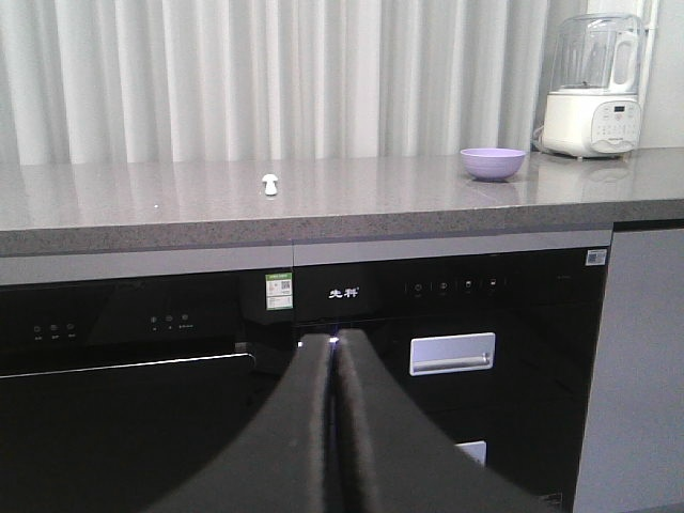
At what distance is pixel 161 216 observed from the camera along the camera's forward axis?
2.788 feet

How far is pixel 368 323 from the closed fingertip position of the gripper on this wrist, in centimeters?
81.8

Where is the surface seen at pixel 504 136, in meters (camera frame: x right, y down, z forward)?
(0.517, -0.290, 1.582)

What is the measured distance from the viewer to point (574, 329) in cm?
101.6

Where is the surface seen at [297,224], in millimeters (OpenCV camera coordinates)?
(-54, -14, 849)

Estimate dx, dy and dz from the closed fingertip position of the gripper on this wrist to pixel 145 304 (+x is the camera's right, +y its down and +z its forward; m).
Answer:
(-0.297, 0.083, 0.731)

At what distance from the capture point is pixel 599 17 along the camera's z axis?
1351mm

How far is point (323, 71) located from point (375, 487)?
141.5 cm

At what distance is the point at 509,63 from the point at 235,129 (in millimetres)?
792

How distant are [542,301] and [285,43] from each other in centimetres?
90.0

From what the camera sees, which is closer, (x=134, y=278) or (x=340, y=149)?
(x=134, y=278)

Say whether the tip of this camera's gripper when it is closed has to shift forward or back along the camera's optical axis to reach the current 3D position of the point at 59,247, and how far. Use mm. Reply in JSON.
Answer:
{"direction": "forward", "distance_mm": 676}

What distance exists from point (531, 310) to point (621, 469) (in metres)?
0.469

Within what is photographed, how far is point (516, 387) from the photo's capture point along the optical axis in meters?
1.032

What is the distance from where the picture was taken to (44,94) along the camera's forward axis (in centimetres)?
135.4

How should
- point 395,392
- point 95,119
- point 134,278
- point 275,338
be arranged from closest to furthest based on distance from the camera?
point 395,392
point 134,278
point 275,338
point 95,119

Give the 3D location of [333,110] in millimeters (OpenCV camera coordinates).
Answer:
(8, -340, 1461)

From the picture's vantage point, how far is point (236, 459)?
7.1 centimetres

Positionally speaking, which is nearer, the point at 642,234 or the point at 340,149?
the point at 642,234

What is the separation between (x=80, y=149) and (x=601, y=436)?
54.90 inches

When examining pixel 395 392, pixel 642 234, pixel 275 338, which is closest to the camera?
pixel 395 392

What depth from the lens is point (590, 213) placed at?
3.061ft

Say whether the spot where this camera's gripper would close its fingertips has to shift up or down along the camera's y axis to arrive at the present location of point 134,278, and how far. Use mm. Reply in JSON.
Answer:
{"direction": "down", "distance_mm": 40}

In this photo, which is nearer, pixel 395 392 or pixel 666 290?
pixel 395 392

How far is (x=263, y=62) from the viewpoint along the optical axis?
1399 mm

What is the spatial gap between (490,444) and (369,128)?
84.8cm

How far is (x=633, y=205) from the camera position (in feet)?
3.093
